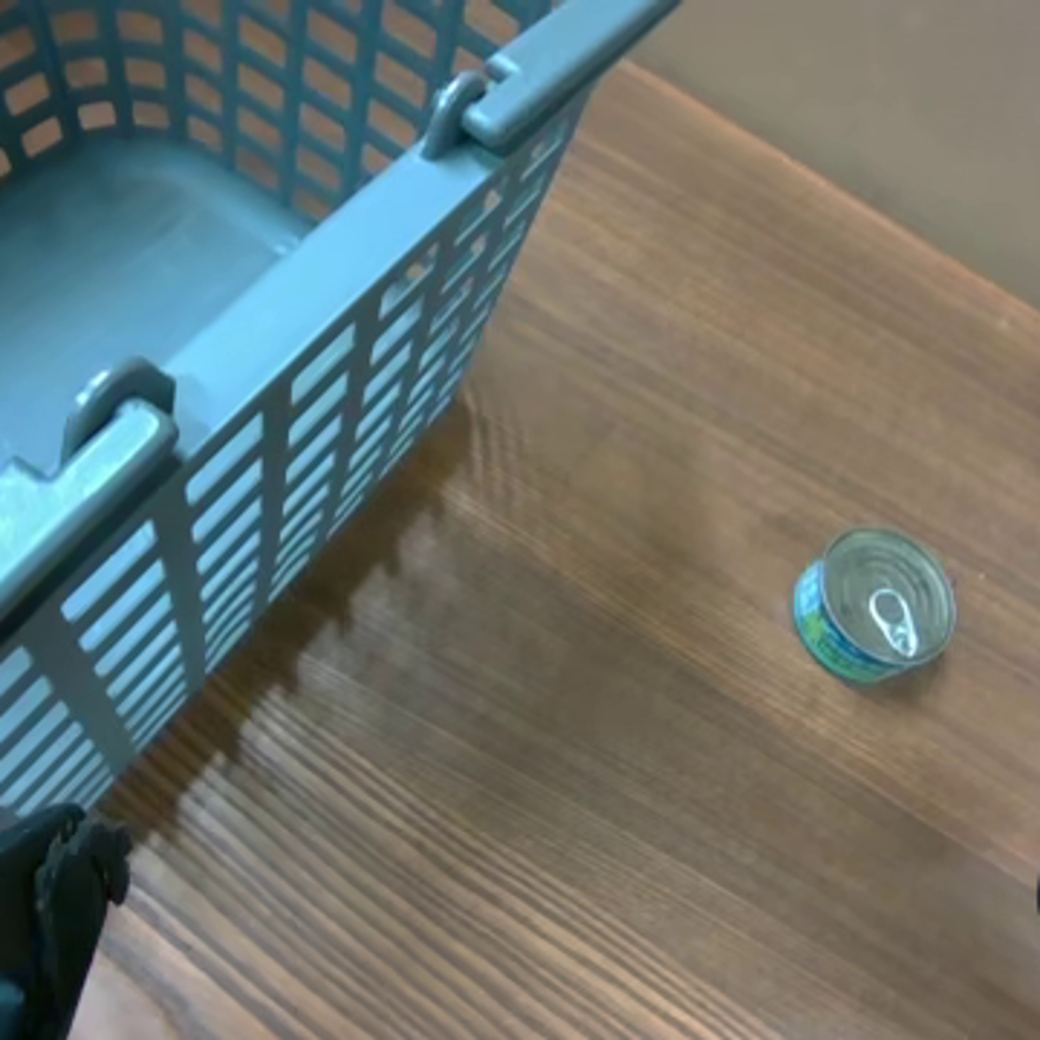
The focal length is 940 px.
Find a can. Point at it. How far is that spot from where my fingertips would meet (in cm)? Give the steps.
Where the fingertips would meet: at (566, 853), depth ≈ 9.5 cm
Can: at (873, 593), depth ≈ 47.0 cm
Forward = object depth - fingertip depth = 47.0 - 9.5 = 37.5 cm
Right of the fingertips ≈ 15.1 cm
Down from the fingertips ≈ 0.2 cm
Total distance = sqrt(forward^2 + right^2 + down^2) = sqrt(37.5^2 + 15.1^2 + 0.2^2) = 40.4 cm
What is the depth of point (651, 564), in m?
0.48
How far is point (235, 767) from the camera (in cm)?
38.8
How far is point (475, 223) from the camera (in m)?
0.28
